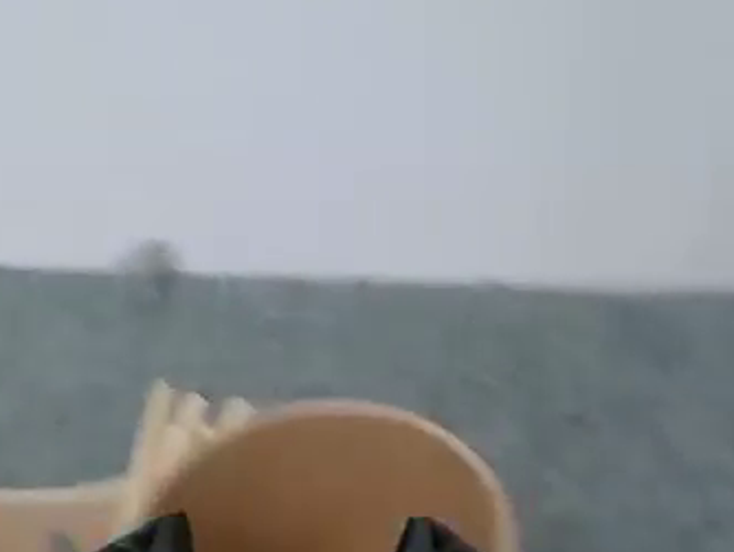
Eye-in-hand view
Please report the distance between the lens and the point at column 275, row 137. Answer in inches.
around 18.8 in

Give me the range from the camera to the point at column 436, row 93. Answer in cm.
around 45.3 cm

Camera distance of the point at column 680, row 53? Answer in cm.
around 42.8 cm

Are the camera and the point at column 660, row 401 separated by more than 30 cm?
yes

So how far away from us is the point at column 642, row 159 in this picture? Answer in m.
around 0.461 m

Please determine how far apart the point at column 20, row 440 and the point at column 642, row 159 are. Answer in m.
around 0.307 m

